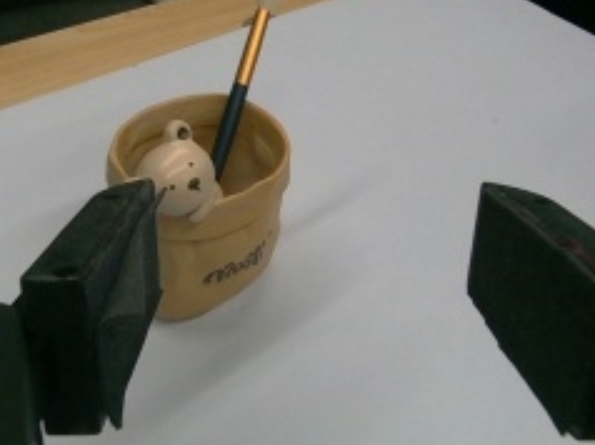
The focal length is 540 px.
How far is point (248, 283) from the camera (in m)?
0.270
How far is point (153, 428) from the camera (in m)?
0.225
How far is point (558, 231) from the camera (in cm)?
8.1
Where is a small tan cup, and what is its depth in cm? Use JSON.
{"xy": [216, 223], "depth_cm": 21.6}
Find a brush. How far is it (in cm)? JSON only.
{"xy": [243, 83], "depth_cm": 24.4}
